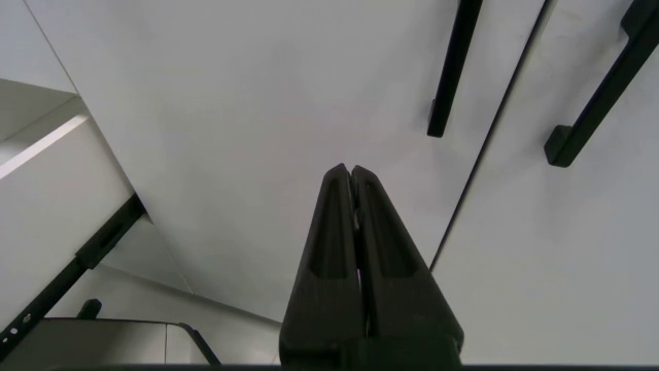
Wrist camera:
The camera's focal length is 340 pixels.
(1) I'd like to know which is nearer the camera: the spot at pixel x=621, y=89 or the spot at pixel x=482, y=236. Tell me briefly.
Solution: Pretty sure it's the spot at pixel x=621, y=89.
(2) Please compute the straight-line distance between the spot at pixel x=625, y=38 and the spot at pixel x=598, y=55. Answer in meters. Tell me briefly.
Solution: 0.012 m or so.
(3) At which pixel can you see a white cabinet door, and how far away, in meters?
Solution: x=257, y=104, 0.284 m
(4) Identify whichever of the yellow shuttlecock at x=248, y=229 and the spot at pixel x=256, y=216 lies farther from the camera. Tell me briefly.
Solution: No yellow shuttlecock in view, so I can't say.
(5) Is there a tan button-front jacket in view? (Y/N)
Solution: N.
